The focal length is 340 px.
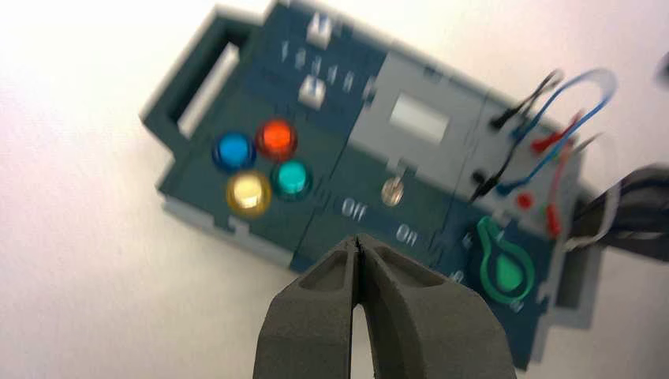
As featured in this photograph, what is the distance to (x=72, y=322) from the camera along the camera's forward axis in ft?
0.940

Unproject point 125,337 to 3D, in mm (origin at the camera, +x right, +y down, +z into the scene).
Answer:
(-179, 124, 290)

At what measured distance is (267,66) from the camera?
11.15 inches

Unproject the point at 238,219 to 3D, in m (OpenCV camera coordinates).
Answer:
(-0.070, 0.019, 0.249)

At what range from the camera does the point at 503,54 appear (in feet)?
1.432

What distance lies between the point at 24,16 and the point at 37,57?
0.047 metres

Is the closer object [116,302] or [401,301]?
[401,301]

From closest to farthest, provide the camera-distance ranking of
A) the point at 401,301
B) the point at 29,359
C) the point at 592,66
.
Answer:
the point at 401,301
the point at 29,359
the point at 592,66

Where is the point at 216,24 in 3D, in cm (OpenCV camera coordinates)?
(-9.9, -14.1, 28.5)

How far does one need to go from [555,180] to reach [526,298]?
0.368 feet

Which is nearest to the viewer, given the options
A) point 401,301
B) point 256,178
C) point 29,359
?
point 401,301

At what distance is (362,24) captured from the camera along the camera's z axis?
0.409m

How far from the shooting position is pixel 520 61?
439 mm

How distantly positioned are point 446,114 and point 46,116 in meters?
0.375

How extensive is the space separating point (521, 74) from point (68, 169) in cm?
51.9

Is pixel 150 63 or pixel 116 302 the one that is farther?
pixel 150 63

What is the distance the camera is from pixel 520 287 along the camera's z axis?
25.5 cm

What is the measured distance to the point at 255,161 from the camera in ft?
0.859

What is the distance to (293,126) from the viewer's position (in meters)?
0.275

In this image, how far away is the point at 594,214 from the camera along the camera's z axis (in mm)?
280

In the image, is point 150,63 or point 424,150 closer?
point 424,150

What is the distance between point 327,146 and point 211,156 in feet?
0.292

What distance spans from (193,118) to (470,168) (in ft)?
0.845
